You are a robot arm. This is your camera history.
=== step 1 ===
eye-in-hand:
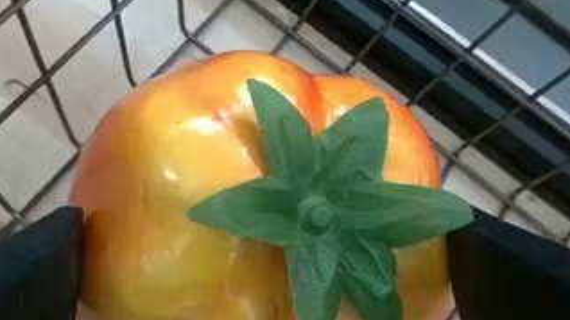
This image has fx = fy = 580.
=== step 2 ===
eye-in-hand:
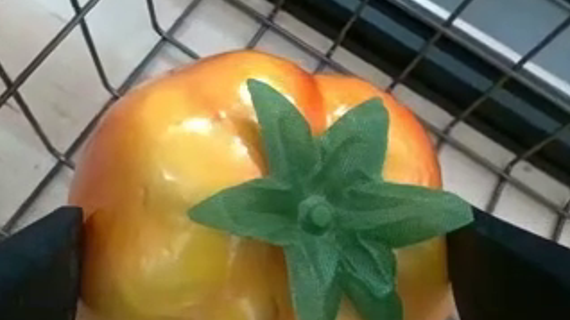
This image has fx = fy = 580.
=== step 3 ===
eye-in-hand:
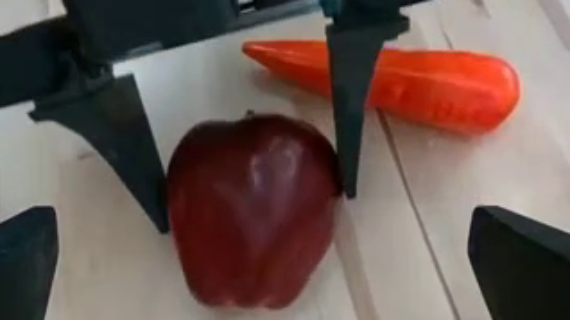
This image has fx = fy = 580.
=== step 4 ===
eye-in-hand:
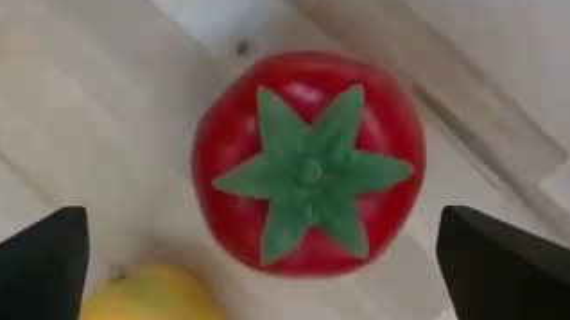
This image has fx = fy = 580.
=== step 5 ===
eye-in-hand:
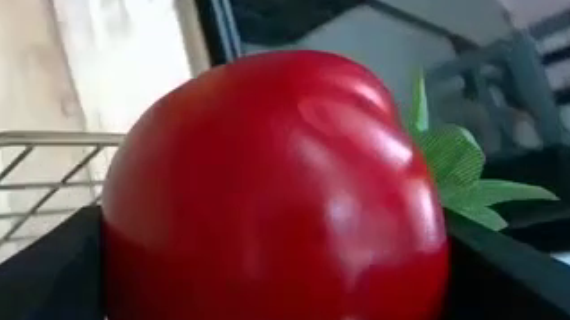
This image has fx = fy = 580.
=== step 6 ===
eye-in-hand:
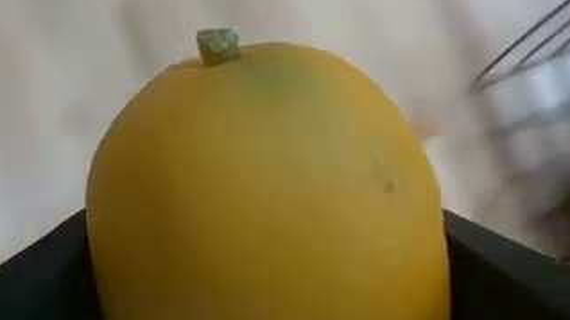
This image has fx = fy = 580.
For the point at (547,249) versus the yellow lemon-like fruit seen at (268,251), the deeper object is the point at (547,249).
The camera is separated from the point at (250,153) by 77mm.
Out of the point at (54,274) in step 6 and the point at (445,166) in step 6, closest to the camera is the point at (54,274) in step 6.
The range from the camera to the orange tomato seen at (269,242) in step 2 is 95mm.
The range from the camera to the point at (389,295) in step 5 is 83mm.
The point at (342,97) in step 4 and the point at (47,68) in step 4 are 128mm apart.
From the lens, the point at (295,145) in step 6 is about 78mm away.
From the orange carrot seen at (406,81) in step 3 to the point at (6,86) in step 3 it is 189mm.
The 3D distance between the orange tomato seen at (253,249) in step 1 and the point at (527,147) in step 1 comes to 156mm.
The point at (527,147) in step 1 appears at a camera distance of 222mm.
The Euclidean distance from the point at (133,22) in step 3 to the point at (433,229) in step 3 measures 196mm.
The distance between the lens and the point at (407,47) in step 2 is 210mm.
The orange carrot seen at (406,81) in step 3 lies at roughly 304mm from the camera.
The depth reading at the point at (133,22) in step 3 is 161mm.
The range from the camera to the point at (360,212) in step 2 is 103mm.
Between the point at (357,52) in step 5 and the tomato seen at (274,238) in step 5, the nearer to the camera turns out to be the tomato seen at (274,238) in step 5.
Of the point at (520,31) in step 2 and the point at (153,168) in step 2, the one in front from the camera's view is the point at (153,168) in step 2.
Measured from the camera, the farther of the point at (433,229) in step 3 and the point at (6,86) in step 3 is the point at (433,229) in step 3.
